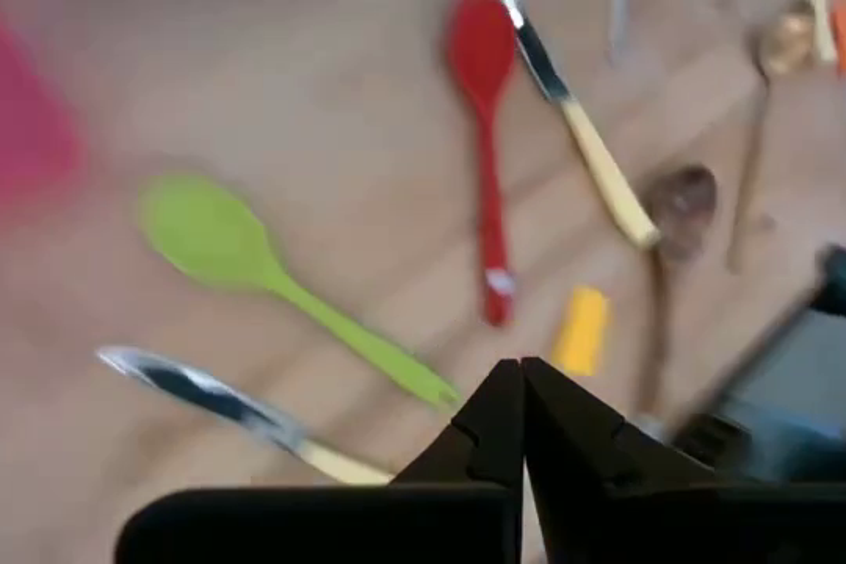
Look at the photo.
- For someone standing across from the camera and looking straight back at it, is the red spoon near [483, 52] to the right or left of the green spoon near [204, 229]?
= left
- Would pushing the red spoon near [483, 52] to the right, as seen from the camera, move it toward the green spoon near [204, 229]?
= no
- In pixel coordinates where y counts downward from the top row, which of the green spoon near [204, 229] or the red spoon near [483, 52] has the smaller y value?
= the red spoon
